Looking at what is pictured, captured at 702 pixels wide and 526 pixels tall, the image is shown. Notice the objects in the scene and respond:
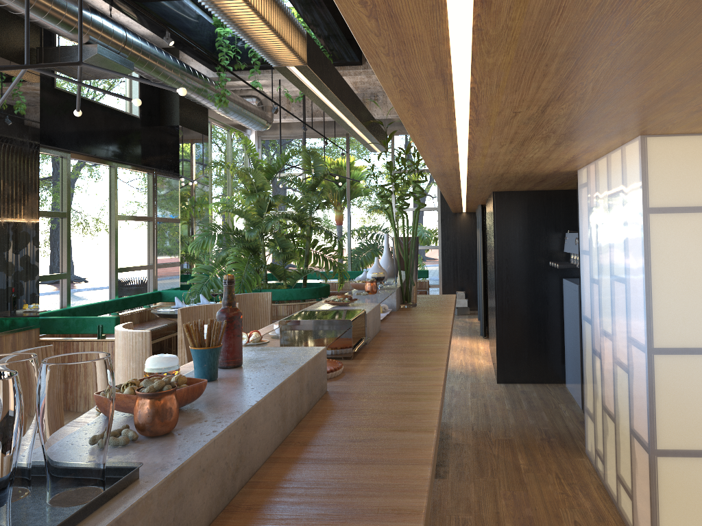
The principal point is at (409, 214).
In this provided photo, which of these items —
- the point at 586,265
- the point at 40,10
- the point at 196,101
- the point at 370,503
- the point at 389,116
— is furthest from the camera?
the point at 389,116

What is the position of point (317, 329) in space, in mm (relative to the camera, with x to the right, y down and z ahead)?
(-378, 476, 2522)

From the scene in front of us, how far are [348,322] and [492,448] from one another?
2.40 meters

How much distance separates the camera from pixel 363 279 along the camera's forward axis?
177 inches

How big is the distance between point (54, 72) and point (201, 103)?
2176 millimetres

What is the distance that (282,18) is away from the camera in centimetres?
226

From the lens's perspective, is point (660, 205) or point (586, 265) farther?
point (586, 265)

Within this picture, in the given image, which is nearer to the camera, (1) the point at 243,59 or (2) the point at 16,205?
(2) the point at 16,205

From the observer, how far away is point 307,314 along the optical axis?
283 cm

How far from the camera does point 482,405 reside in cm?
561

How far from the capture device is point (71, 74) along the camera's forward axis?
6.37m

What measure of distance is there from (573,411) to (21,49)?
6132 mm

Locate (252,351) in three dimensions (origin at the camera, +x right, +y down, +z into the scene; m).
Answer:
(-0.53, 0.46, 2.06)

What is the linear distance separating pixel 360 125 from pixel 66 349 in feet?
13.2

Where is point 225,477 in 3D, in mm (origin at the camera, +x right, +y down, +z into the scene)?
(-366, 524, 1213)

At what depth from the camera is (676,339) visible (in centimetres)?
280

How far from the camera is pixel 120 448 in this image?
3.67 ft

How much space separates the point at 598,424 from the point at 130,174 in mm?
7094

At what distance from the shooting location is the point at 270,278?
12.7 meters

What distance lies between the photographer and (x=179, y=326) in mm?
4085

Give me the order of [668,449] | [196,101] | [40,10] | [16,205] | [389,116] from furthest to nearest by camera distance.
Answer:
[389,116] > [196,101] > [16,205] > [40,10] > [668,449]

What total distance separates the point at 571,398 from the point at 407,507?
4.96 m

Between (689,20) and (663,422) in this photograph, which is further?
(663,422)
